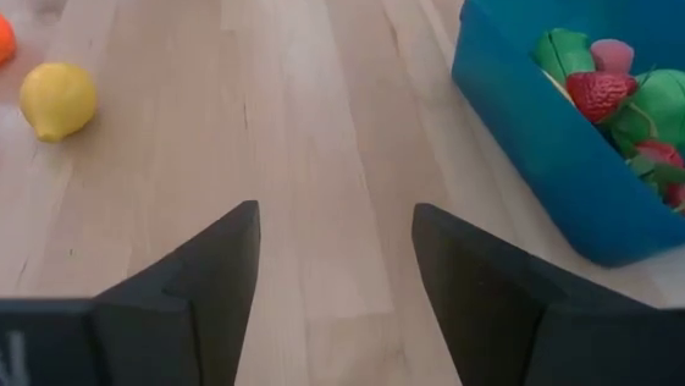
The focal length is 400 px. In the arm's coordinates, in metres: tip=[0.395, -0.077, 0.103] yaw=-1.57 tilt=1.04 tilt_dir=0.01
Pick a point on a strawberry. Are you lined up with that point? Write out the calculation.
Strawberry: at (597, 88)
Where the gripper would land, going straight down: (319, 344)
Gap right in the image ≈ 0.166 m
Gap up in the image ≈ 0.129 m
Image right, in the arm's axes = (cos(yaw), sin(yaw)) = (cos(-1.57), sin(-1.57)) = (0.001, -1.000)
Image up, in the arm's axes = (-sin(yaw), cos(yaw)) = (1.000, 0.001)
Move = gap right * image right + gap up * image up = 0.166 * (0.001, -1.000) + 0.129 * (1.000, 0.001) = (0.129, -0.166) m
Target = tip + move = (0.395, -0.077) + (0.129, -0.166) = (0.524, -0.243) m
Distance to move = sqrt(0.129^2 + (-0.166)^2) = 0.210 m
Lined up (within 0.02 m)? 0.210 >= 0.02, so no
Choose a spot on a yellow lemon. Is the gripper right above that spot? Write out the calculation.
Yellow lemon: at (57, 100)
Where the gripper would land, going straight down: (319, 344)
Gap right in the image ≈ -0.162 m
Gap up in the image ≈ 0.131 m
Image right, in the arm's axes = (cos(yaw), sin(yaw)) = (cos(-1.57), sin(-1.57)) = (0.001, -1.000)
Image up, in the arm's axes = (-sin(yaw), cos(yaw)) = (1.000, 0.001)
Move = gap right * image right + gap up * image up = -0.162 * (0.001, -1.000) + 0.131 * (1.000, 0.001) = (0.131, 0.162) m
Target = tip + move = (0.395, -0.077) + (0.131, 0.162) = (0.526, 0.085) m
Distance to move = sqrt(0.131^2 + 0.162^2) = 0.208 m
Lined up (within 0.02 m)? 0.208 >= 0.02, so no
